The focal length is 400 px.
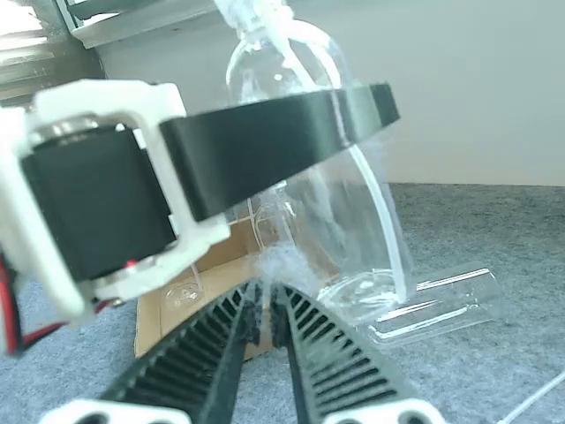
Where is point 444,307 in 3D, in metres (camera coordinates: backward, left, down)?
(-0.295, -0.113, 0.071)

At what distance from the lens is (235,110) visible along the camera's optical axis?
8.8 centimetres

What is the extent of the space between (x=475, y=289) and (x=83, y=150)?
0.974 feet

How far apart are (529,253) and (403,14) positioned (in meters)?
0.26

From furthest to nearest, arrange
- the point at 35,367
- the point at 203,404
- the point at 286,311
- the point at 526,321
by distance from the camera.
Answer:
the point at 35,367, the point at 526,321, the point at 286,311, the point at 203,404

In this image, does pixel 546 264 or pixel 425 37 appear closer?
pixel 546 264

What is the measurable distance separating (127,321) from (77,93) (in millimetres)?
337

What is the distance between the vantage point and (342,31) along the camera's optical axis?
17.31 inches

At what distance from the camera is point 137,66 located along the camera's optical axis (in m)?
0.64

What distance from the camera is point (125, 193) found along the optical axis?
0.09m

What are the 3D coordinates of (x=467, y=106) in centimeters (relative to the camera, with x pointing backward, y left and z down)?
(-41.3, -18.1, -11.0)

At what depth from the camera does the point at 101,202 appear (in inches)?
3.29

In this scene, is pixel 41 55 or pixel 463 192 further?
pixel 41 55

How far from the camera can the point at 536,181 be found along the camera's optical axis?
41.3 cm

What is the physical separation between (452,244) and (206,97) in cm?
41.1

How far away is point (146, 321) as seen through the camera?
1.040 feet

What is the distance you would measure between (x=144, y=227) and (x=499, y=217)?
37.0 cm

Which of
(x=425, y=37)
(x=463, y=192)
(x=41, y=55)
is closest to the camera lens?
(x=425, y=37)

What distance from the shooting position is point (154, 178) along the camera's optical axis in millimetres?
87

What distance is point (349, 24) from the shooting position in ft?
1.42

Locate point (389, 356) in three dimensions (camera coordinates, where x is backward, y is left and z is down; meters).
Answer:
(-0.269, -0.066, 0.097)

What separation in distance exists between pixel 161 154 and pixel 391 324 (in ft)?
0.82
